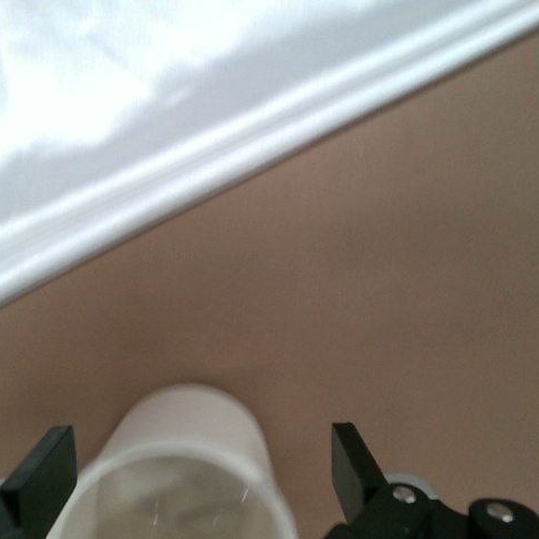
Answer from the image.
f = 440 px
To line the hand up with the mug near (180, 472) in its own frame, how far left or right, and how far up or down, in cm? It's 1.7 cm left and 5.8 cm down in the gripper's frame.
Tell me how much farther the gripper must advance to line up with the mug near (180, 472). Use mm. Close to 66 mm.
